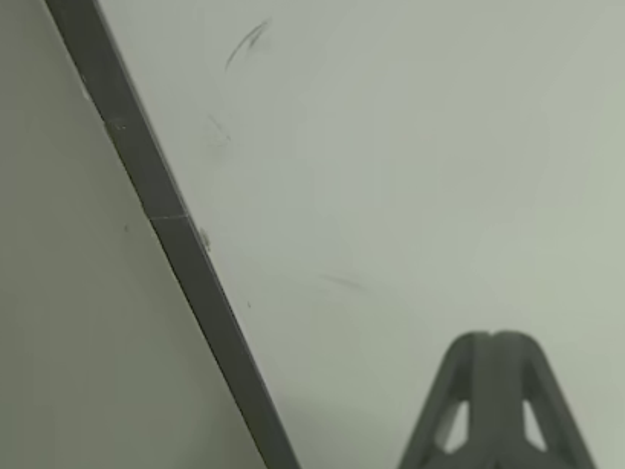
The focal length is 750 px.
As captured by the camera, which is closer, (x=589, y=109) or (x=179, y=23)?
(x=589, y=109)

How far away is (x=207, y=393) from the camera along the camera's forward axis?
0.869m

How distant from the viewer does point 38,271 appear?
26.70 inches

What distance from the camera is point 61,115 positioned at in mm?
718

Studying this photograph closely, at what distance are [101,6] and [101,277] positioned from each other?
0.782 feet

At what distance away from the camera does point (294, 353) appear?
2.821 ft

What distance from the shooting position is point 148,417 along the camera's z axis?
0.782m

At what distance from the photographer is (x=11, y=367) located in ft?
2.109

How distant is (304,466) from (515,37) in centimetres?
60.0

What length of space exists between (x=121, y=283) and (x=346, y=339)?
9.02 inches

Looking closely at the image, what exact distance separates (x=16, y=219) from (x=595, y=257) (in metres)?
0.495

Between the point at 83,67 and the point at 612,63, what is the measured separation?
18.40 inches

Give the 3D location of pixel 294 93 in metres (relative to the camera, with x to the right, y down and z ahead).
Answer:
(-0.014, -0.125, 0.695)

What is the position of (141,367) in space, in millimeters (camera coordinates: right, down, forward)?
(-158, 128, 777)

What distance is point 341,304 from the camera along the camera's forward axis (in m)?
0.804

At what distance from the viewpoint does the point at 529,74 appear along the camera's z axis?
61.4 cm

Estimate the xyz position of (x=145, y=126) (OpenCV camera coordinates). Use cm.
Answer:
(-14.9, -10.1, 76.0)

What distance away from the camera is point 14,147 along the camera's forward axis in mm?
670

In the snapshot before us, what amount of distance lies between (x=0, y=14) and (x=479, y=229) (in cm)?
43.5
